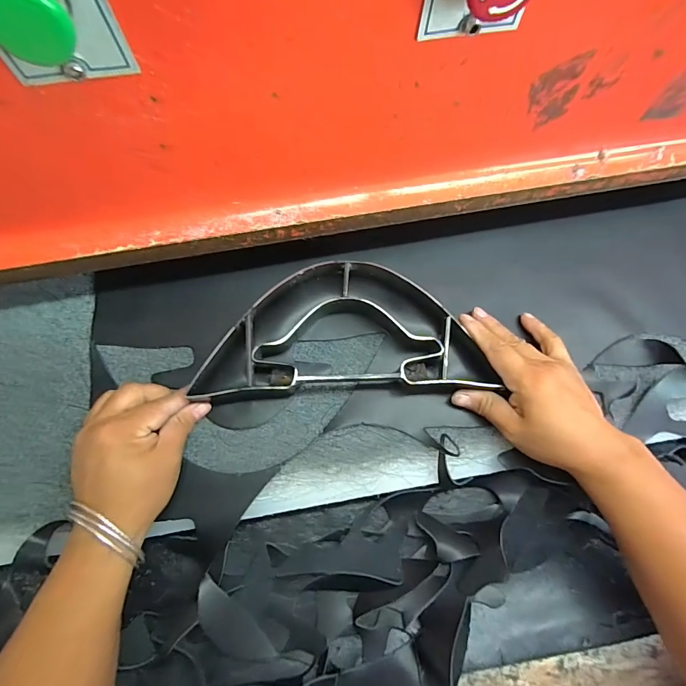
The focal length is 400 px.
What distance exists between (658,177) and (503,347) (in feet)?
0.740

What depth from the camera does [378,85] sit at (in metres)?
0.257

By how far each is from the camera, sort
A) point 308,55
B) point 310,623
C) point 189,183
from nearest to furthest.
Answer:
point 308,55, point 189,183, point 310,623

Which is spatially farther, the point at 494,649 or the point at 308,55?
the point at 494,649

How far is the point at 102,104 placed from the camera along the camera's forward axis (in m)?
0.234

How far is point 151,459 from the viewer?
0.298m

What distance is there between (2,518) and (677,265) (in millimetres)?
674

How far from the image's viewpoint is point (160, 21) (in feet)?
0.645

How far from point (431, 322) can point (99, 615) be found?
0.331m

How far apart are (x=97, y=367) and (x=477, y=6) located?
381 millimetres

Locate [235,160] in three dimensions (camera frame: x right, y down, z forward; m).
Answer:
(-0.078, -0.132, 0.292)

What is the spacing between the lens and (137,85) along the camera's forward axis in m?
0.228

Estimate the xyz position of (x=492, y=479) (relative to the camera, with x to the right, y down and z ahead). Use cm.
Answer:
(14.1, 12.9, 38.1)

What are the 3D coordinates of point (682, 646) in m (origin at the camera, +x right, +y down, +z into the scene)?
(0.235, 0.209, 0.279)

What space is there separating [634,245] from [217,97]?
0.435 m

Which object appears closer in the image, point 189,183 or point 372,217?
point 189,183

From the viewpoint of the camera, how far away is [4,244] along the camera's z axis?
1.039 ft

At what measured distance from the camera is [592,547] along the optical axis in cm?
36.3

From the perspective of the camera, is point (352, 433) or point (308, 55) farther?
point (352, 433)

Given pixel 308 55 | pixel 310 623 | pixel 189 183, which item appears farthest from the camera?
pixel 310 623

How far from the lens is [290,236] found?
0.350 meters

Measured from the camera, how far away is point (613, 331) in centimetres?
39.2

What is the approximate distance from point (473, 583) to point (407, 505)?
0.078 metres
